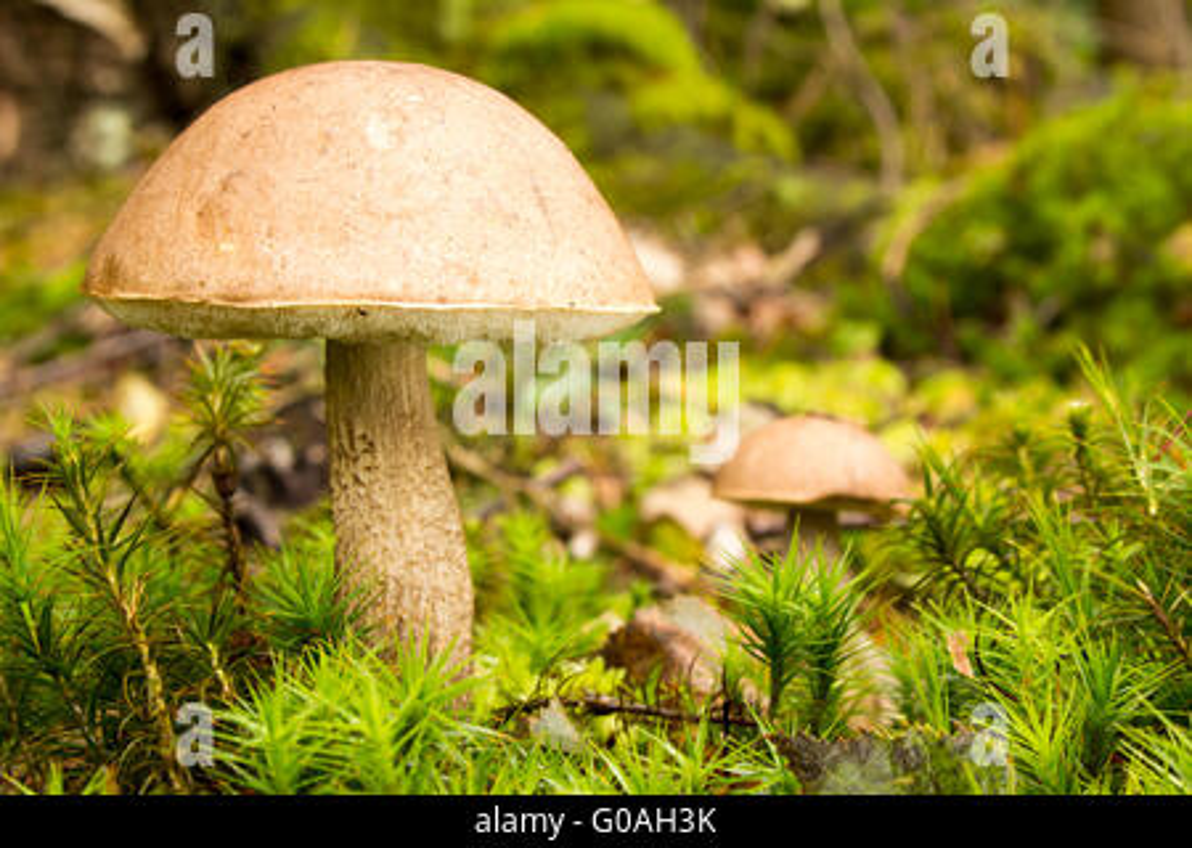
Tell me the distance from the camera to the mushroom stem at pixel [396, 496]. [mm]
176mm.

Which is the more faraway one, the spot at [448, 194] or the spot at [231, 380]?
The spot at [231, 380].

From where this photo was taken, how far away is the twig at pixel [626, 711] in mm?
148mm.

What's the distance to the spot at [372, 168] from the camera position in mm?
144mm.

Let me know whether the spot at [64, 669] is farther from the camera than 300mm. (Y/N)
N.

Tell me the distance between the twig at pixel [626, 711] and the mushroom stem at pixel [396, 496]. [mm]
51mm.

